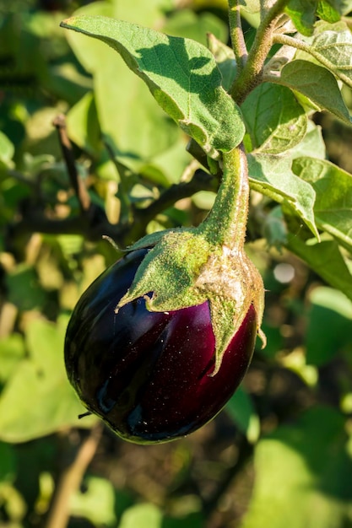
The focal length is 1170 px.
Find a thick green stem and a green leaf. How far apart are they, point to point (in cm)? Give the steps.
Thick green stem: pixel (230, 203), depth ≈ 59.2 cm
Green leaf: pixel (175, 78), depth ≈ 58.5 cm
Difference across the image ≈ 6.8 cm
Depth difference = 59.2 - 58.5 = 0.7 cm
Straight-line distance = √(difference across the image² + depth difference²) = √(6.8² + 0.7²) = 6.8 cm
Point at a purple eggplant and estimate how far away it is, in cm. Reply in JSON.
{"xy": [149, 359], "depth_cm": 60.1}
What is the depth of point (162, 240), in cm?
60.6
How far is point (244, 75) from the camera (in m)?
0.597
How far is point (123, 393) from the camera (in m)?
0.615
